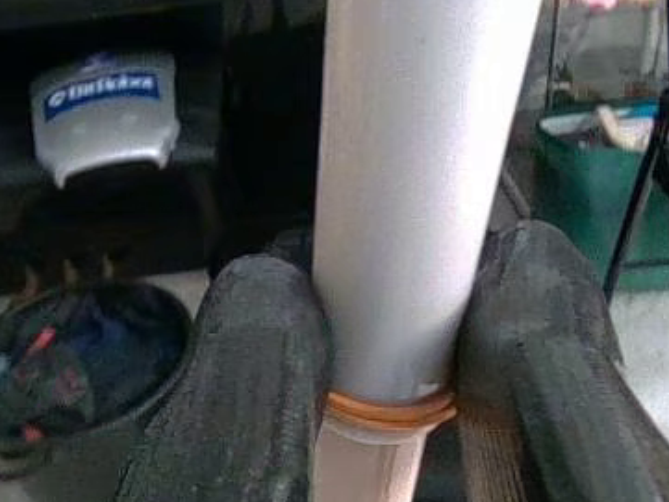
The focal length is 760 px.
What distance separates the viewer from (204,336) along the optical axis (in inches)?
3.29

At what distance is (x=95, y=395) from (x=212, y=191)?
0.288 metres

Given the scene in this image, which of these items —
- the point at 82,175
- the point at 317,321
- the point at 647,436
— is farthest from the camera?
the point at 82,175

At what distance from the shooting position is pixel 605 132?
4.320ft

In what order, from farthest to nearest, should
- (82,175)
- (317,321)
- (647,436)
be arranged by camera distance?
1. (82,175)
2. (317,321)
3. (647,436)

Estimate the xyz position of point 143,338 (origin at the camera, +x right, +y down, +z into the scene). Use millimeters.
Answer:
(-244, 112, 969)

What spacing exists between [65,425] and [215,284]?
0.847 metres

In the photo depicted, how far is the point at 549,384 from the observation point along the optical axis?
0.236ft

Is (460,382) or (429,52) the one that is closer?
(429,52)

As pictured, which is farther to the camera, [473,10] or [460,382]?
[460,382]

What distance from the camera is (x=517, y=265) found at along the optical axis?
0.309 ft

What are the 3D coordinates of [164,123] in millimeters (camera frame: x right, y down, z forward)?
(-212, -159, 941)

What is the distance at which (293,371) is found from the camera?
0.077m

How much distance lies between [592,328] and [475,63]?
1.23 inches

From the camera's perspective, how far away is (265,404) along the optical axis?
6.9cm

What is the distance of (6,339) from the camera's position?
955mm

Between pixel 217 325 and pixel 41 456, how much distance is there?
0.879 m

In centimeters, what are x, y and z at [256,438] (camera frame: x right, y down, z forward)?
(-0.7, 1.6, 6.4)

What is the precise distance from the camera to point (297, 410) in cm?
7.1

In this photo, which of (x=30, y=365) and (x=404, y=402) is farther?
(x=30, y=365)

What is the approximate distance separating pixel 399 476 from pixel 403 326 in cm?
3.3

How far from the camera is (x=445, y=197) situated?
81 millimetres

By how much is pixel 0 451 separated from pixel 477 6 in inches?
36.30
